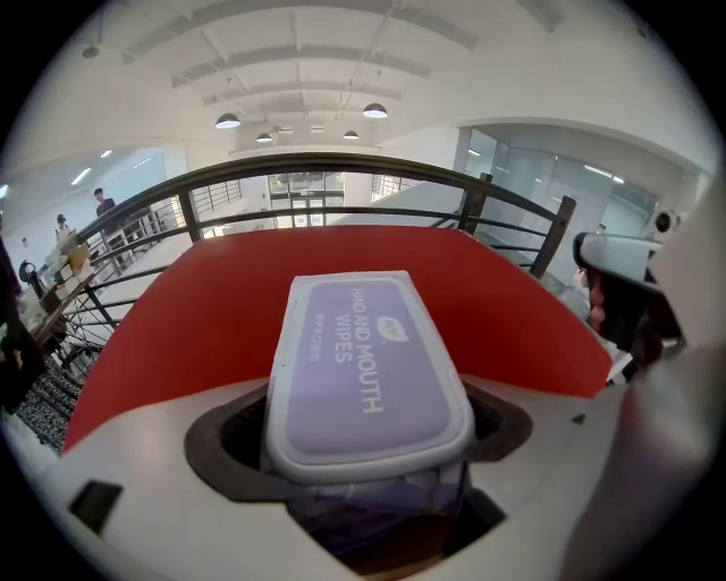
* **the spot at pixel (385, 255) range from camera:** 0.47 m.
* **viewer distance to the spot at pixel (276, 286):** 0.33 m.
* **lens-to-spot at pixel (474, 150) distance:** 3.15 m.
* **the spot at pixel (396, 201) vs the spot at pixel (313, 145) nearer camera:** The spot at pixel (396, 201).
